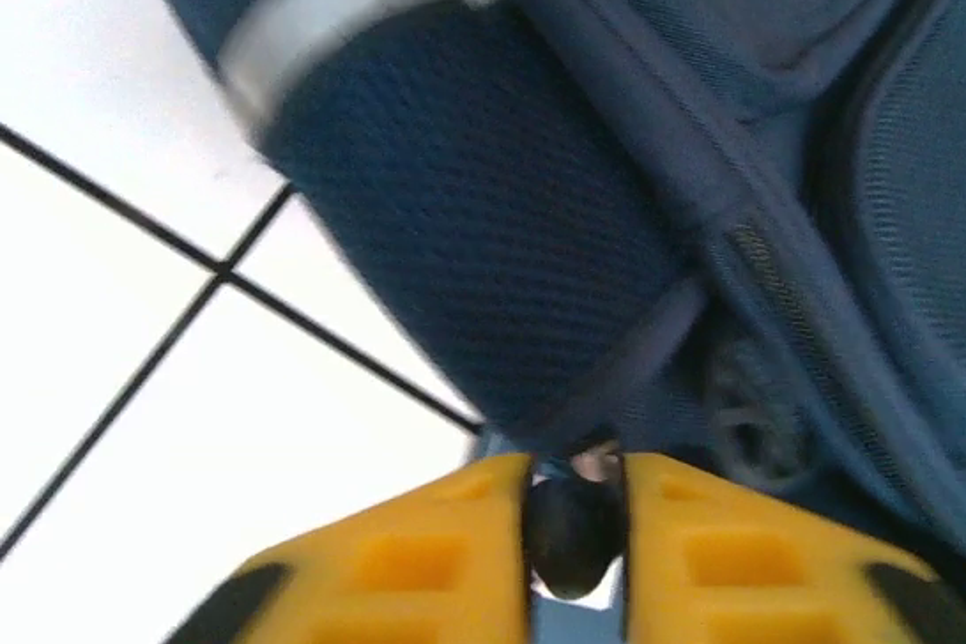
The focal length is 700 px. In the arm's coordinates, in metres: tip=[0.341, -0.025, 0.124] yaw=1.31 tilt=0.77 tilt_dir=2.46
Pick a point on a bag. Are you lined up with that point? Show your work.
Bag: at (697, 193)
Spot straight below the gripper: (421, 442)
Gap right in the picture ~ 0.026 m
Gap up in the picture ~ 0.046 m
Picture right, in the arm's axes = (cos(yaw), sin(yaw)) = (cos(1.31), sin(1.31)) = (0.258, 0.966)
Picture up, in the arm's axes = (-sin(yaw), cos(yaw)) = (-0.966, 0.258)
Move = gap right * picture right + gap up * picture up = 0.026 * (0.258, 0.966) + 0.046 * (-0.966, 0.258) = (-0.038, 0.037) m
Goal = tip + move = (0.341, -0.025) + (-0.038, 0.037) = (0.303, 0.012) m
Length of the move = sqrt((-0.038)**2 + 0.037**2) = 0.053 m
Lined up (within 0.02 m)? 0.053 >= 0.02, so no
